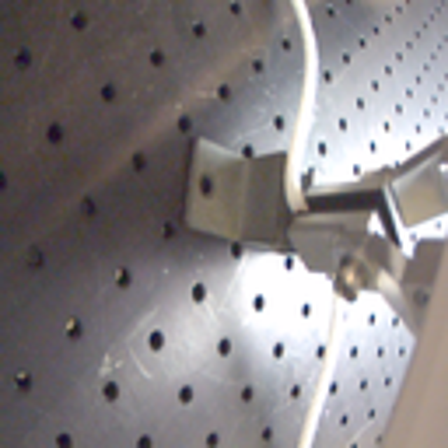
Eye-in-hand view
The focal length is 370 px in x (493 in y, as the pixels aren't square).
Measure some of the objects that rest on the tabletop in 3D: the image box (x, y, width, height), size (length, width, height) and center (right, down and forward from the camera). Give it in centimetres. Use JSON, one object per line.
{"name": "metal bracket", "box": [186, 140, 104, 108], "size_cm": [3.3, 2.9, 2.8], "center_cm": [0.5, -1.0, 15.1]}

